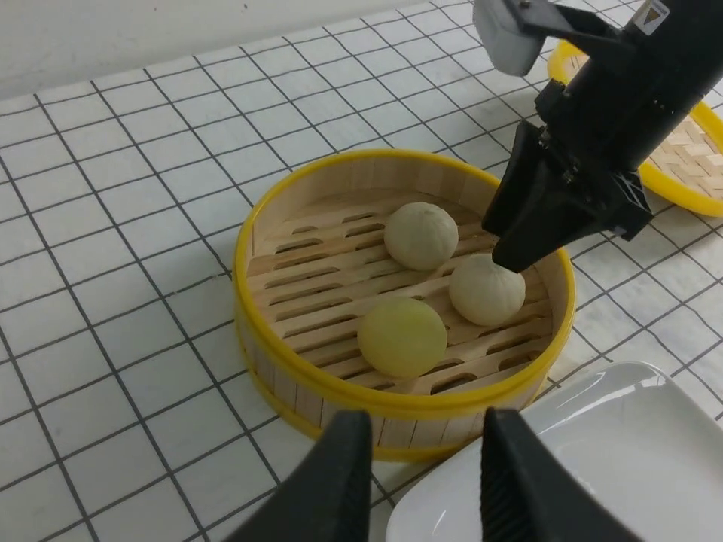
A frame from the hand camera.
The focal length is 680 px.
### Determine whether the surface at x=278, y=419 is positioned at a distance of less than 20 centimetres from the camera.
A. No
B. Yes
A.

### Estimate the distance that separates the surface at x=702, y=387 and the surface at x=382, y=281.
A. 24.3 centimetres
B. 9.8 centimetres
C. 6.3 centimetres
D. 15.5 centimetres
A.

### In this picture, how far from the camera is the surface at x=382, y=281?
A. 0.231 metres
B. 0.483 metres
B.

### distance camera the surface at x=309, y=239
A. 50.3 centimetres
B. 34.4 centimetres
A.

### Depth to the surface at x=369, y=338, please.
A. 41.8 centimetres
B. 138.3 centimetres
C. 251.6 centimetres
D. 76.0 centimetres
A.

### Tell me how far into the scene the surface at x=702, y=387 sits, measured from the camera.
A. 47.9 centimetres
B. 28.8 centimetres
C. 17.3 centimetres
A.

